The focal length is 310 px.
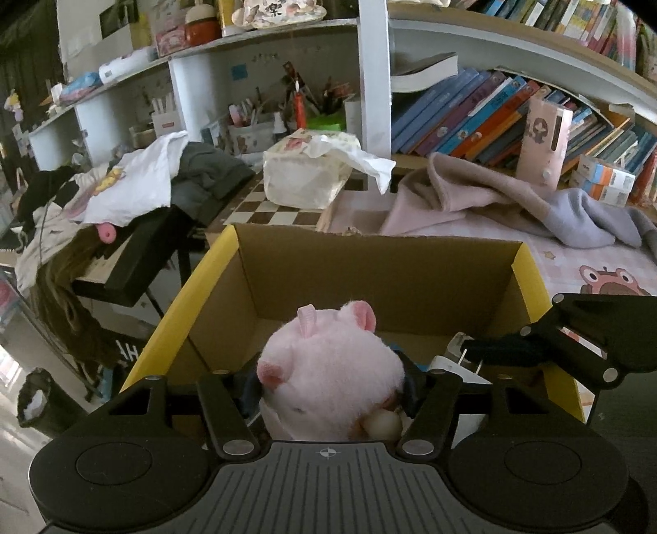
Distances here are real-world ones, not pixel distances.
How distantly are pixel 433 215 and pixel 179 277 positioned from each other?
0.832m

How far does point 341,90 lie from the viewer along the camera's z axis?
0.541m

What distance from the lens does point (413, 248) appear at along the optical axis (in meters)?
0.226

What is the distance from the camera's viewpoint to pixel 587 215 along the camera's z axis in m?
0.355

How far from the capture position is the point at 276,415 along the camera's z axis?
105 mm

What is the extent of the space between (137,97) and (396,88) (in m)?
0.848

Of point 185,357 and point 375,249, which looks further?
point 375,249

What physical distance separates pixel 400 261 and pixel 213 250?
14.4 cm

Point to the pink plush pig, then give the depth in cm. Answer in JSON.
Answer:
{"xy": [329, 370], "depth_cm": 9.9}

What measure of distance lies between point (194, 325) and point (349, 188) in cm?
43.4

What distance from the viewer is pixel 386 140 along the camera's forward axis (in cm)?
45.2

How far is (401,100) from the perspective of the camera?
49.1 cm

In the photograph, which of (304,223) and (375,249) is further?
(304,223)

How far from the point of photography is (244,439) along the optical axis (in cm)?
6.2

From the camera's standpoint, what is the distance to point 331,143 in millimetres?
323

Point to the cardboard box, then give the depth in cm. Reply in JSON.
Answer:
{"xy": [382, 271], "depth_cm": 24.8}

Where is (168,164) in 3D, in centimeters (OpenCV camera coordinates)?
(-27.5, -20.4, 44.1)

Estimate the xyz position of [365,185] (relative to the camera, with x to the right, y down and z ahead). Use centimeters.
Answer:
(6.5, -17.9, 53.6)

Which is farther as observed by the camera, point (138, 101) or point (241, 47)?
point (138, 101)
